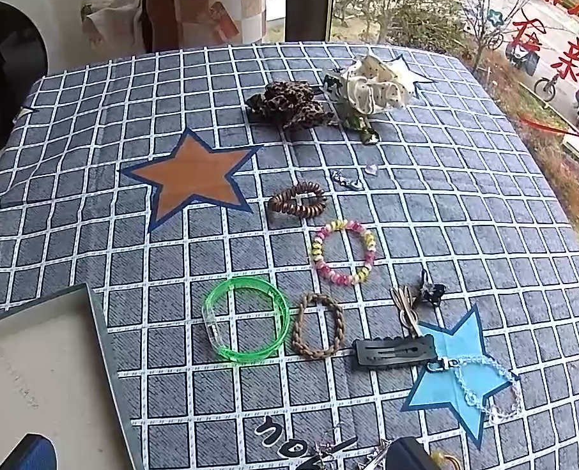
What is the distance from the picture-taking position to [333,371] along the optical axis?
31.9 cm

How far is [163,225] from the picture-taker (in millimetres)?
390

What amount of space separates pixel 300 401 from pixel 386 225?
0.679 ft

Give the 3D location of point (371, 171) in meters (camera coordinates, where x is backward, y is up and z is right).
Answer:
(-0.456, 0.077, 0.097)

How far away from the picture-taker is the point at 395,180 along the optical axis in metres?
0.452

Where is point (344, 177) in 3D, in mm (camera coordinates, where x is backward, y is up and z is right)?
(-446, 67, 64)

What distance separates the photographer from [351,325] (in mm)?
345

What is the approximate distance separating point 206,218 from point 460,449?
1.084 feet

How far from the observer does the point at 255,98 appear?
476mm

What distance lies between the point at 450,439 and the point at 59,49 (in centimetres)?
122.1

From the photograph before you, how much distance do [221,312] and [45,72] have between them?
0.996 metres

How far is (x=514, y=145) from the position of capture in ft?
1.758

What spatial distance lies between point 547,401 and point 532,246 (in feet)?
0.621

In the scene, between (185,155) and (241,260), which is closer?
(241,260)

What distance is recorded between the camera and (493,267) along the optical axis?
0.402 metres

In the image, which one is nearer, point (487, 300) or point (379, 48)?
point (487, 300)

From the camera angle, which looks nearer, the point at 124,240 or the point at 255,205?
the point at 124,240

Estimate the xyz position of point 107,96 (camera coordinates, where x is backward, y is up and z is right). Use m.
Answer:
(-0.524, 0.221, -0.258)

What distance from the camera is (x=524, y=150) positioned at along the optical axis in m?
0.535

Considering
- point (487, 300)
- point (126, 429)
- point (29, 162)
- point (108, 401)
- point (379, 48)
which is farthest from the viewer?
point (379, 48)

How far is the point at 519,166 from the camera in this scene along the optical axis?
0.509 m

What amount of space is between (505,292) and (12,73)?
116.8 cm

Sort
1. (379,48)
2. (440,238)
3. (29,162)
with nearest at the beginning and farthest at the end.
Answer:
1. (440,238)
2. (29,162)
3. (379,48)
